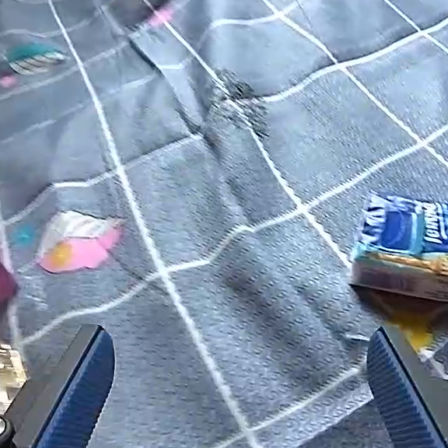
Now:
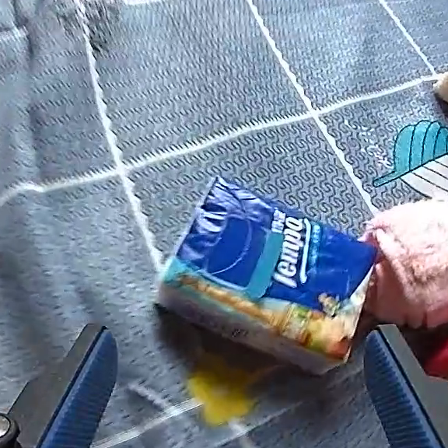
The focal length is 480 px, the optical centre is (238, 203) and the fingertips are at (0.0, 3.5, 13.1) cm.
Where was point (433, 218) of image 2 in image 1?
out of view
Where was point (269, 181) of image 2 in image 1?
[405, 192]
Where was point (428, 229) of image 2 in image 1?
out of view
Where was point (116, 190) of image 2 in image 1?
[303, 222]
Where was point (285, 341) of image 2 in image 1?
[443, 279]
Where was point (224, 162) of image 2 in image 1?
[371, 188]
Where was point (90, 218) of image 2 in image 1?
[290, 242]
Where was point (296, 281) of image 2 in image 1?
[440, 239]
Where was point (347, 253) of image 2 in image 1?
out of view
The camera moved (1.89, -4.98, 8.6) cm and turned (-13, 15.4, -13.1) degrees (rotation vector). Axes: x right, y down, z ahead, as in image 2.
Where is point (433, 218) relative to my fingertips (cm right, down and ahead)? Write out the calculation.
In image 1: out of view, so can't triangulate
Depth by eye ≈ 18.9 cm
Right of the camera ≈ 8.1 cm
Down from the camera ≈ 0.6 cm
From the fingertips = (right, down, depth) - fingertips = (8.1, 0.6, 18.9) - (0.0, 3.5, 13.1) = (8.1, -2.9, 5.8) cm
Between the fingers? no
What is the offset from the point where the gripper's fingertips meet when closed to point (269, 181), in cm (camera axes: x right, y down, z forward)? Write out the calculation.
In image 1: (405, 192)
Lens distortion: small
Corrected for the turn = (405, 192) rotated by (13, -15.4, 13.1) degrees = (283, 108)
Parallax in y = 108 - 181 = -73 px
Pixels from centre = 108 - 203 = -95 px
Depth = (focal length · move down - pixels from centre · move ahead) / parallax = (480 · (-4.98) - (-95) · 8.6) / (-73) = (-2390.4 - (-817)) / (-73) = -1573.4 / (-73) = 21.6 cm
Right of the camera = (x - centre x) · depth / focal length = (269 - 238) · 21.6 / 480 = 1.4 cm
Down from the camera = (y - centre y) · depth / focal length = (181 - 203) · 21.6 / 480 = -1.0 cm
From the fingertips = (right, down, depth) - fingertips = (1.4, -1.0, 21.6) - (0.0, 3.5, 13.1) = (1.4, -4.5, 8.5) cm
Between the fingers? no
